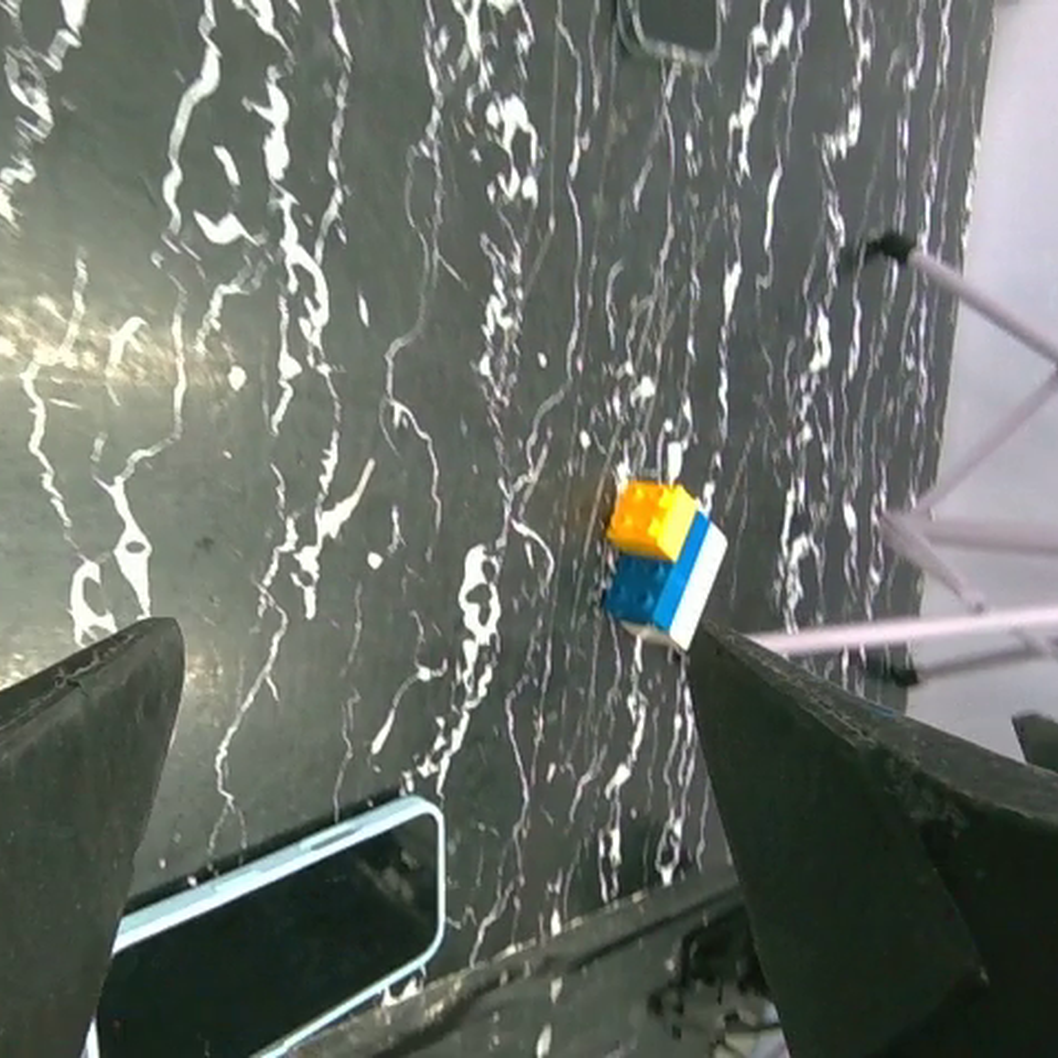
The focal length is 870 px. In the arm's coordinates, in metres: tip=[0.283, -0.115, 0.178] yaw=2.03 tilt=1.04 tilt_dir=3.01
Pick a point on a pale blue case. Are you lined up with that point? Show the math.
Pale blue case: at (285, 948)
Spot straight below the gripper: (80, 562)
Error right in the image ~ 0.069 m
Error up in the image ~ -0.148 m
Image right, in the arm's axes = (cos(yaw), sin(yaw)) = (cos(2.03), sin(2.03)) = (-0.443, 0.896)
Image up, in the arm's axes = (-sin(yaw), cos(yaw)) = (-0.896, -0.443)
Move = error right * image right + error up * image up = 0.069 * (-0.443, 0.896) + (-0.148) * (-0.896, -0.443) = (0.102, 0.127) m
Goal = tip + move = (0.283, -0.115) + (0.102, 0.127) = (0.385, 0.012) m
Distance to move = sqrt(0.102**2 + 0.127**2) = 0.163 m
Lined up (within 0.02 m)? 0.163 >= 0.02, so no
